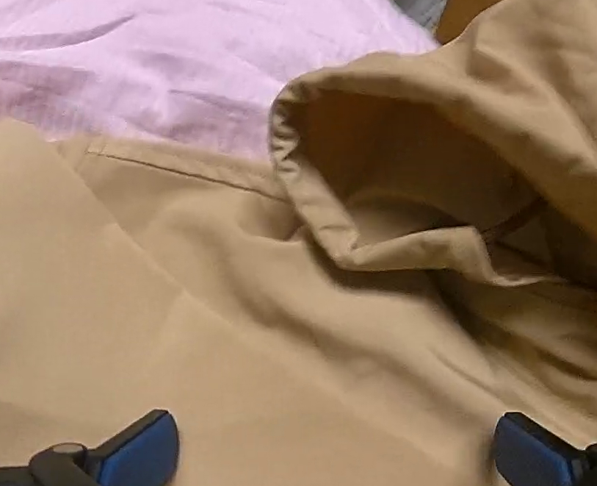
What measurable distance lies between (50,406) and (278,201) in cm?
10.0

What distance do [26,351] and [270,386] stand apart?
0.073 meters

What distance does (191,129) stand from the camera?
0.658 ft

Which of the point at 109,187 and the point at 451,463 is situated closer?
the point at 451,463

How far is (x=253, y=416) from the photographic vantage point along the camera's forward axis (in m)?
0.149

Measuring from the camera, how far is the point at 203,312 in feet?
0.548

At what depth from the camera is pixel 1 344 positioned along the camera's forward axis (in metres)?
0.141

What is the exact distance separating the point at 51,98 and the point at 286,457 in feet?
0.512

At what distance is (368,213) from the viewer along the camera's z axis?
162 millimetres

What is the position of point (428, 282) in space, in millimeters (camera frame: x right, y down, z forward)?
(40, 12, 166)

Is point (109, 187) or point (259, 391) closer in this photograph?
point (259, 391)

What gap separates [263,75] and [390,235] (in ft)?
0.289

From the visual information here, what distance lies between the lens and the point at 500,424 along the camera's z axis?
0.126 meters

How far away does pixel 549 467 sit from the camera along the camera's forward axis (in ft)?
0.320

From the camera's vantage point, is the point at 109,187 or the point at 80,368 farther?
the point at 109,187

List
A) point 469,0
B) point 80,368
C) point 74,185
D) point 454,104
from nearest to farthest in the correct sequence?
point 454,104 < point 80,368 < point 74,185 < point 469,0

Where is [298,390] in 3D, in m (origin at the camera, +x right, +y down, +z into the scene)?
(0.000, 0.043, 0.157)

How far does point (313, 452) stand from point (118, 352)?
0.063m

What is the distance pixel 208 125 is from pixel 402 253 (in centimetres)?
9.4

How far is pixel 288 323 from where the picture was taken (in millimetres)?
165

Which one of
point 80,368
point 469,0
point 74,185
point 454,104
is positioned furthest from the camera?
point 469,0

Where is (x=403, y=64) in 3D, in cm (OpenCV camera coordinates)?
(2.5, -4.4, 12.8)

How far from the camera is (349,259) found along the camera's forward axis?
158 mm
